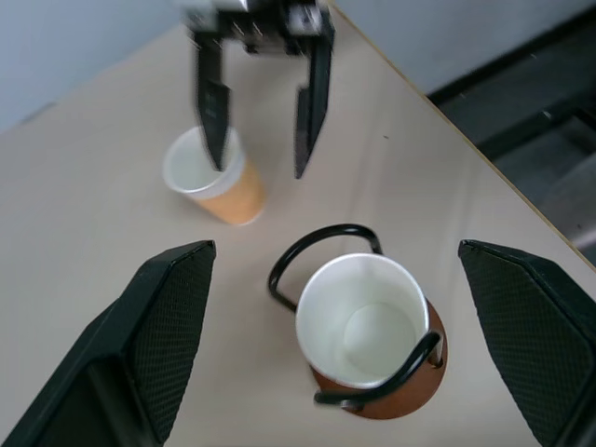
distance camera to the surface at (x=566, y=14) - 102.4 centimeters
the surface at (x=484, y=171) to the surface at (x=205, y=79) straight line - 23.5 centimeters
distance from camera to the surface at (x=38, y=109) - 60.1 centimeters
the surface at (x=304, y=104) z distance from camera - 20.7 centimeters
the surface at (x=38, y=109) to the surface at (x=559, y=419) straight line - 75.3 centimeters
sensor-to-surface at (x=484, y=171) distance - 30.9 centimeters
